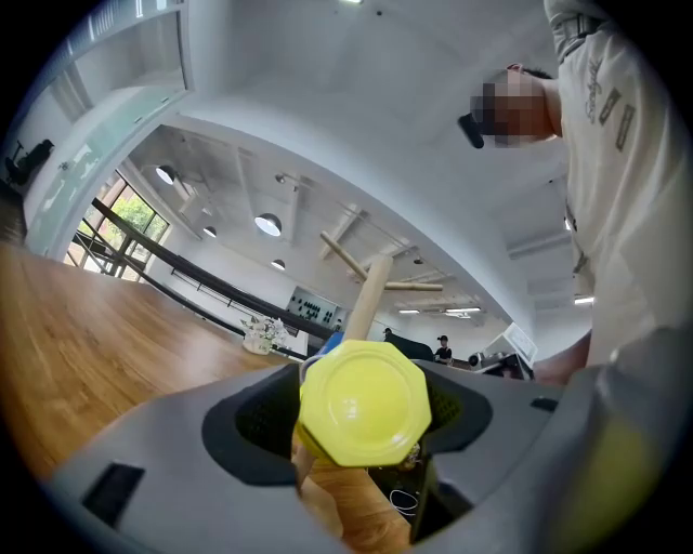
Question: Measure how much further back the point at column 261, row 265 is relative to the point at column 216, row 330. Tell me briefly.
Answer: 5.75 metres farther.

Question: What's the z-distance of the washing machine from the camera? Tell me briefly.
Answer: I can't tell, because I don't see any washing machine.

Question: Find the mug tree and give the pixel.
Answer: column 368, row 292

